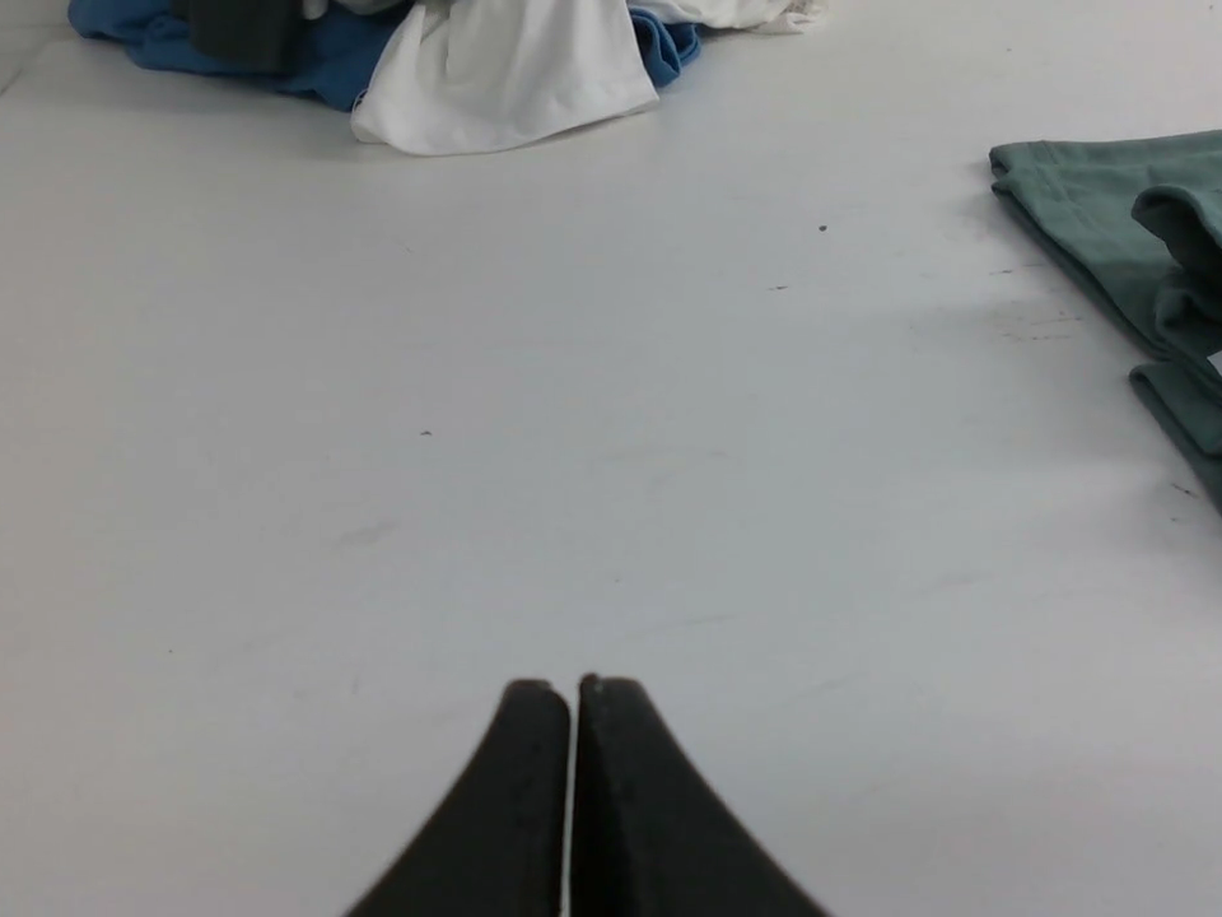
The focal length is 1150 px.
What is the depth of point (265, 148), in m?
0.568
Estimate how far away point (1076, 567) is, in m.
0.304
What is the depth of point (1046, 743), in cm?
26.4
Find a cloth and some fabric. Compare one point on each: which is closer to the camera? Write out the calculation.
Cloth: pixel (1197, 224), depth ≈ 36.2 cm
Fabric: pixel (507, 71), depth ≈ 54.6 cm
Comparison: 36.2 < 54.6
Closer to the camera: cloth
